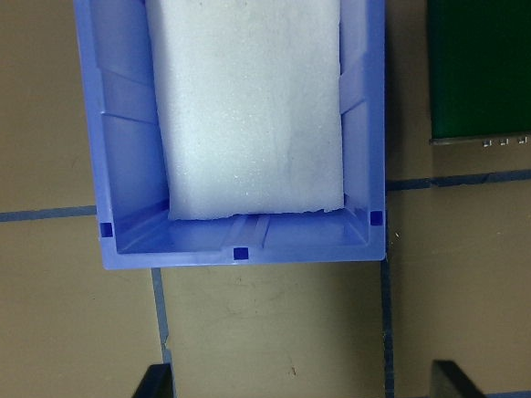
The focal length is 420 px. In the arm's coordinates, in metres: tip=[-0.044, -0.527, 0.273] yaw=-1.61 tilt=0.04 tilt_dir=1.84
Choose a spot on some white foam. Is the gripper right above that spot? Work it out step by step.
White foam: pixel (247, 68)
Going straight down, the gripper lands at: (289, 242)
Gap right in the picture ≈ -0.033 m
Gap up in the picture ≈ 0.165 m
Picture right, in the arm's axes = (cos(yaw), sin(yaw)) = (cos(-1.61), sin(-1.61)) = (-0.039, -0.999)
Picture up, in the arm's axes = (-sin(yaw), cos(yaw)) = (0.999, -0.039)
Move = gap right × picture right + gap up × picture up = -0.033 × (-0.039, -0.999) + 0.165 × (0.999, -0.039) = (0.166, 0.027) m
Target = tip + move = (-0.044, -0.527) + (0.166, 0.027) = (0.122, -0.500) m
Distance to move = √(0.166² + 0.027²) = 0.168 m
Lined up (within 0.02 m)? 0.168 ≥ 0.02, so no
